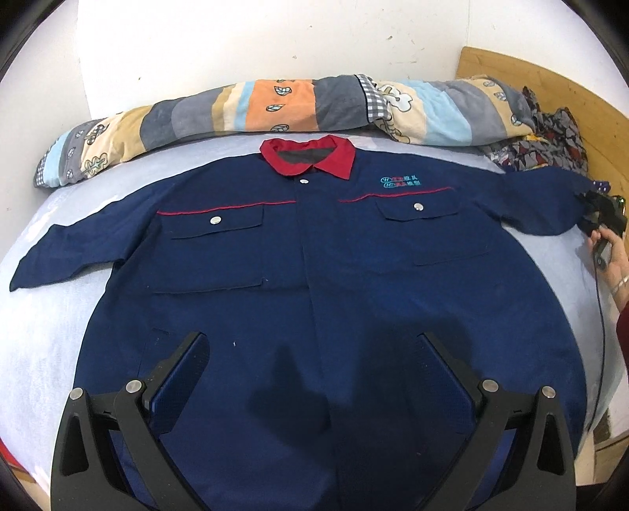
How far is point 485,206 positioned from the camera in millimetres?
307

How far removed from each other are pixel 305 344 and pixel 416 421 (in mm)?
111

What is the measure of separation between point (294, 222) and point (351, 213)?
2.99 inches

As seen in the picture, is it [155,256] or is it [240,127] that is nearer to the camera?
[155,256]

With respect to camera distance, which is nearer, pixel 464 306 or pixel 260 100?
pixel 464 306

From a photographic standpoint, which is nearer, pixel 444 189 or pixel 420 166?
pixel 444 189

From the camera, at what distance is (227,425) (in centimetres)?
14.1

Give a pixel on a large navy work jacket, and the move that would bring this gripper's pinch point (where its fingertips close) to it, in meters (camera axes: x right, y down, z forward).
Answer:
(315, 275), offset (0.002, -0.023, 0.105)

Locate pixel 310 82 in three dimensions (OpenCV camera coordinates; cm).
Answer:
(-0.8, -50.1, 53.5)

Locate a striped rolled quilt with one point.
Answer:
(275, 106)

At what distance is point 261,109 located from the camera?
0.486 meters

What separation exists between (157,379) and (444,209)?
37.0 centimetres

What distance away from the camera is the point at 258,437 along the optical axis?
0.137m

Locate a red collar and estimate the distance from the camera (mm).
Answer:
(311, 155), 427 mm

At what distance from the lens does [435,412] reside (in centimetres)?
14.5

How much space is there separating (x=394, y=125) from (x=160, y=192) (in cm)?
53.8

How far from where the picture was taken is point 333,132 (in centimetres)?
55.3

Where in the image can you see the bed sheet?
[35, 334]

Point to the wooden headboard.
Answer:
(550, 87)

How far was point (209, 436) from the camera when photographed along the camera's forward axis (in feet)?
0.436

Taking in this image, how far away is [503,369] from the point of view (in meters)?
0.159

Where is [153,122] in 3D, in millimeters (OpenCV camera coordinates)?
(-429, -377, 459)
